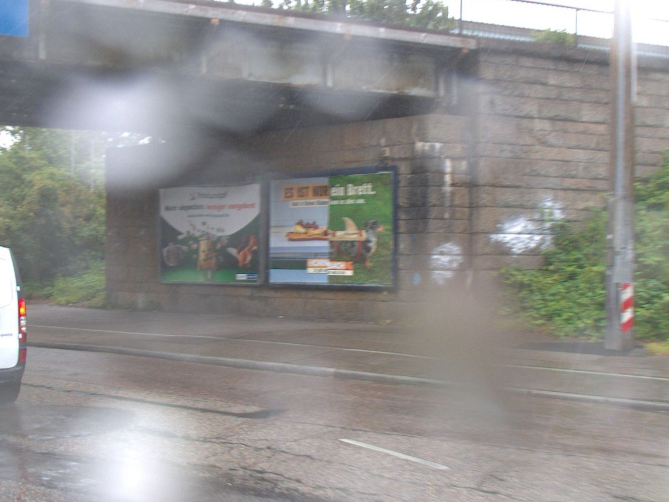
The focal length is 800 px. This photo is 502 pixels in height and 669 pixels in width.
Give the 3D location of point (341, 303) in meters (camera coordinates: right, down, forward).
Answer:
(0.17, 1.23, 19.55)

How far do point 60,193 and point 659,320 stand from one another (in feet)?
72.7

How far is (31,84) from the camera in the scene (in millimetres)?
17345

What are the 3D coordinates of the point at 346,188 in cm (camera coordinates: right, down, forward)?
(30, -144, 1940)

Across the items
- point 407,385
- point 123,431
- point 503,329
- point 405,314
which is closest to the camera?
point 123,431

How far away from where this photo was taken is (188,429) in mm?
7674

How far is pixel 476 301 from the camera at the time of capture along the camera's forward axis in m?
18.1

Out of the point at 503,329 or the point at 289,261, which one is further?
the point at 289,261

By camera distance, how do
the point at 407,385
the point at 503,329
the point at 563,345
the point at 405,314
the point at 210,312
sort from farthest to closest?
the point at 210,312, the point at 405,314, the point at 503,329, the point at 563,345, the point at 407,385

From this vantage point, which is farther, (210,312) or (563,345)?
(210,312)

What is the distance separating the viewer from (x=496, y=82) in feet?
60.6

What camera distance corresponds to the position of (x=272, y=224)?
67.1 ft

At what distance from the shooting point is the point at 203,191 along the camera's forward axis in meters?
21.8

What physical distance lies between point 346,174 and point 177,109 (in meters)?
4.68

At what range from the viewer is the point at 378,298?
19.0 metres

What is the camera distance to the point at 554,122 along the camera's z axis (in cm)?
1918

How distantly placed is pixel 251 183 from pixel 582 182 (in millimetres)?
8320

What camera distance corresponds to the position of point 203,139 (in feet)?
78.0

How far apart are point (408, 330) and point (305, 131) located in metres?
5.77

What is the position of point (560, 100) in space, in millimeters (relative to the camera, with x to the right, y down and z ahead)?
(5388, -3429, 19204)

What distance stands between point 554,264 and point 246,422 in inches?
472

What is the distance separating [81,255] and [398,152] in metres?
16.1
